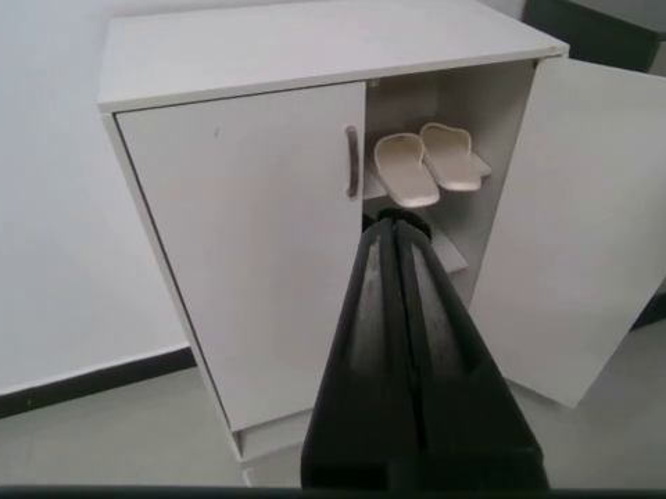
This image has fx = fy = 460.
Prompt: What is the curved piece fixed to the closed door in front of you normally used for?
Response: It is a handle for pulling the door open.

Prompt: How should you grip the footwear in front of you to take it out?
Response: Pinch it gently by the edges and pull straight out.

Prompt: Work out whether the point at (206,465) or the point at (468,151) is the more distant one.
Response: point at (206,465)

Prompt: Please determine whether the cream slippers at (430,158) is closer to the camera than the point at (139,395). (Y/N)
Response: Y

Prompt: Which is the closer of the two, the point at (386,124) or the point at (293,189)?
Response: point at (293,189)

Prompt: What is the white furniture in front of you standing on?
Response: A smooth, light grey floor.

